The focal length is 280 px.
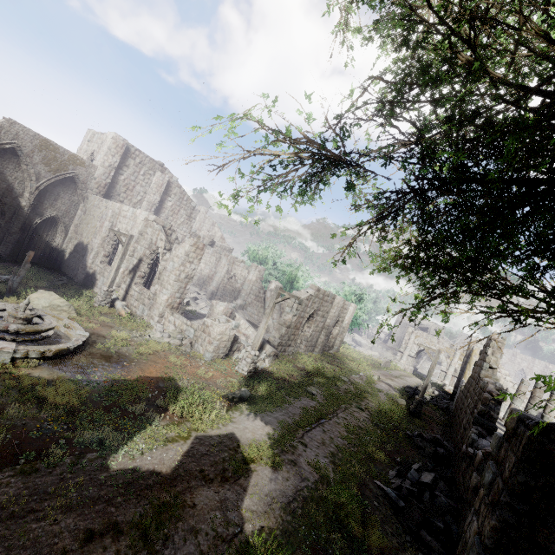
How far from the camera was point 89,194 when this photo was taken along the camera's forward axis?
81.9 ft

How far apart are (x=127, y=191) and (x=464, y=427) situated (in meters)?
32.0

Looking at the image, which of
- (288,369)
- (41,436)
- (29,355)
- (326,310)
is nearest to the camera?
(41,436)

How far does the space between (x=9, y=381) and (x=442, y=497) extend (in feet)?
41.6

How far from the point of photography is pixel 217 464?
23.4 ft

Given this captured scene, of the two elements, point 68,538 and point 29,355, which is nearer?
point 68,538

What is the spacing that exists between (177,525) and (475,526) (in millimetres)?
5185

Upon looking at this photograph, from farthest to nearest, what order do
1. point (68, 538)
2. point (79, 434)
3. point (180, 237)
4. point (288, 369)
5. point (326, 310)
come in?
point (180, 237) → point (326, 310) → point (288, 369) → point (79, 434) → point (68, 538)

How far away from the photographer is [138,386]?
924 centimetres

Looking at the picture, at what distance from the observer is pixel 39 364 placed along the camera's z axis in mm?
8484

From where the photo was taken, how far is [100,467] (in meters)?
5.82

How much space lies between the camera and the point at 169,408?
28.5 feet

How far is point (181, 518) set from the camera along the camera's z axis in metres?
5.42

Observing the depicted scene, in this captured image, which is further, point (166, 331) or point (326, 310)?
point (326, 310)

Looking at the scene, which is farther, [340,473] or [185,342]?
[185,342]

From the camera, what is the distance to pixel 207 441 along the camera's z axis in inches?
306

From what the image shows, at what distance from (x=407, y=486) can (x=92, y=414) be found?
9978 millimetres

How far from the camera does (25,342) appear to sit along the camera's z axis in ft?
29.2

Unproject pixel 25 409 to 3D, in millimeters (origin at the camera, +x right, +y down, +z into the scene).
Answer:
(-6018, 3159, 6629)

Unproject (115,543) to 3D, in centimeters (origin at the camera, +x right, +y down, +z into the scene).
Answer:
(-268, 441, 461)

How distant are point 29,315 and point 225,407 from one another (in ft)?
24.2

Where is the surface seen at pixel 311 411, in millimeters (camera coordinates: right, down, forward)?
(1544, 6039, 12508)

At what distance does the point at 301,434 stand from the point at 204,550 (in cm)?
584
